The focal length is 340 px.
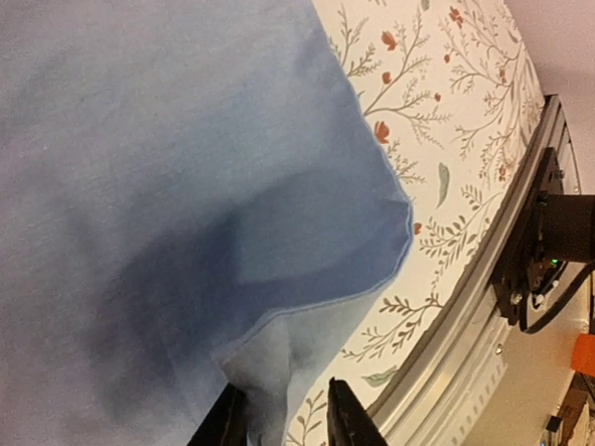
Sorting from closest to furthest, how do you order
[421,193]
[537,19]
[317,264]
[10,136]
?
1. [10,136]
2. [317,264]
3. [421,193]
4. [537,19]

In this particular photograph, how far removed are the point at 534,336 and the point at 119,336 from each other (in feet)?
1.300

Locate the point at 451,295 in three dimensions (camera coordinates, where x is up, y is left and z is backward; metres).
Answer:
(-0.048, -0.102, -0.208)

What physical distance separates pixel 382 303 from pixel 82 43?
0.178m

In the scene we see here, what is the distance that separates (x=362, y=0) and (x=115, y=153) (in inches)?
5.94

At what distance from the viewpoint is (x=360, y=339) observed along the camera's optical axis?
0.166 metres

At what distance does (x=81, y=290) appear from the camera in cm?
9.9

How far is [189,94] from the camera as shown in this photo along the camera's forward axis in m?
0.117

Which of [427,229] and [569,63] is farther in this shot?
[569,63]

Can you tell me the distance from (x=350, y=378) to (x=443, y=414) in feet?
0.376

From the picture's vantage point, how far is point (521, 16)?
0.988 ft

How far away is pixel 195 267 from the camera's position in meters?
0.121

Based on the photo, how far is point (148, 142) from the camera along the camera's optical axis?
0.110 m

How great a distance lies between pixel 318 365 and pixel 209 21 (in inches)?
6.18

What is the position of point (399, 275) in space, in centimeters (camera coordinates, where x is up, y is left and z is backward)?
(-2.8, -5.5, -17.8)

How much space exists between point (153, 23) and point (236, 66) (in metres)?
0.038

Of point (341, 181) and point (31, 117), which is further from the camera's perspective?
point (341, 181)

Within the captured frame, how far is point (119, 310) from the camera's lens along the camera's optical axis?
10.6 centimetres

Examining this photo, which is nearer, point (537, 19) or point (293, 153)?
point (293, 153)

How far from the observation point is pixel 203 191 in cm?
12.2

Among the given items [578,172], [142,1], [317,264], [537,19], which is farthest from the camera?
[578,172]

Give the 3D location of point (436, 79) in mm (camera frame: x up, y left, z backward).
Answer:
(91, -89, -194)

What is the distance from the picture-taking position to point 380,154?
0.546 ft
